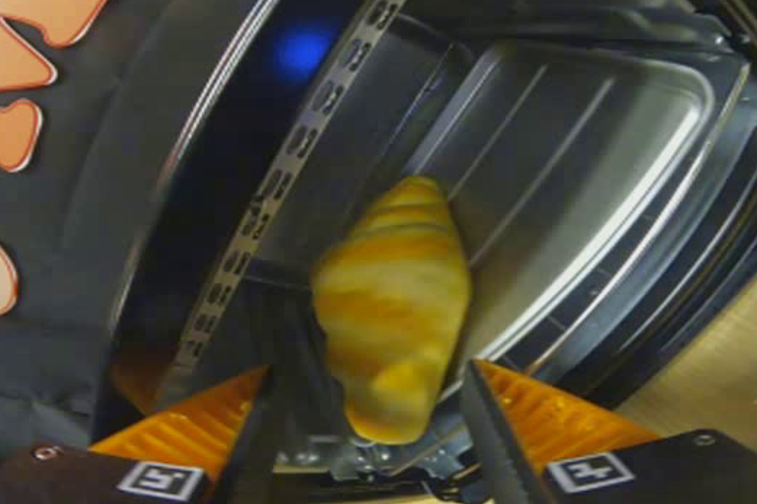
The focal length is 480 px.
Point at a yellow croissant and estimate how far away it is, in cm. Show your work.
Position in the image: (390, 282)
Edge pixels: (323, 328), (469, 296)
Apparent size = sqrt((469 - 323)**2 + (328 - 296)**2) = 149 px
True size ~ 6.0 cm
Distance = focal length * true size / apparent size = 480 * 6.0 / 149 = 19.3 cm
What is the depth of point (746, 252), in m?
0.123
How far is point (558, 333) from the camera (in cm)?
15.2
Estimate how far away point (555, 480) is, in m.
0.068
